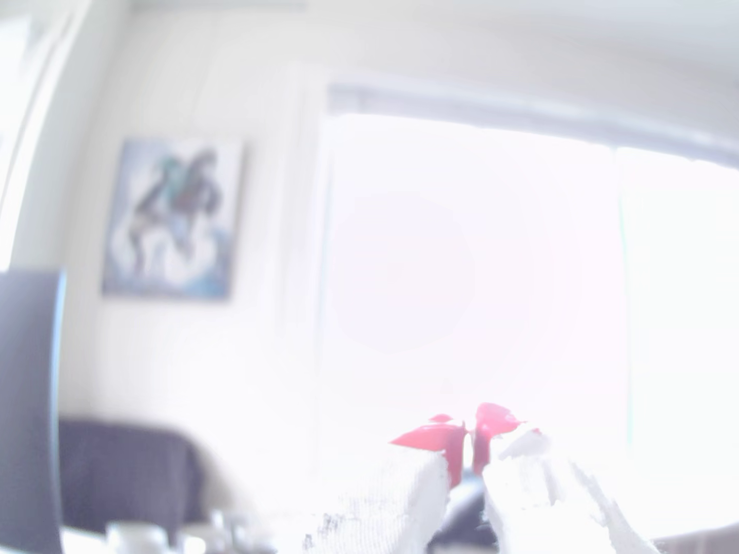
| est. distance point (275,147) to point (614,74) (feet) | 4.1 |
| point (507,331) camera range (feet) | 6.2 |
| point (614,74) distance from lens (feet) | 6.8 |
